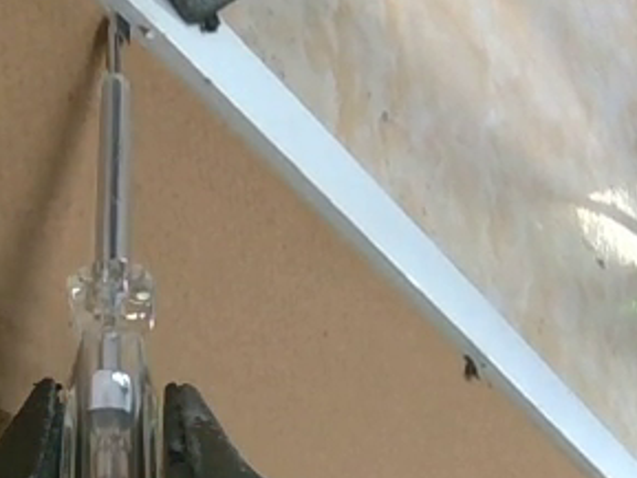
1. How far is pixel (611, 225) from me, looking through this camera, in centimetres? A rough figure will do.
Maybe 46 cm.
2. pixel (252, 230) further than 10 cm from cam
yes
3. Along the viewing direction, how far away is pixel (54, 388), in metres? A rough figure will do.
Looks like 0.14 m.
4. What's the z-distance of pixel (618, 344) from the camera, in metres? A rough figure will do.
About 0.43 m from the camera.
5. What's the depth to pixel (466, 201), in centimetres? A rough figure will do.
It's about 35 cm away.
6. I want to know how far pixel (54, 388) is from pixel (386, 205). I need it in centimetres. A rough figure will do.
Estimated: 13 cm.
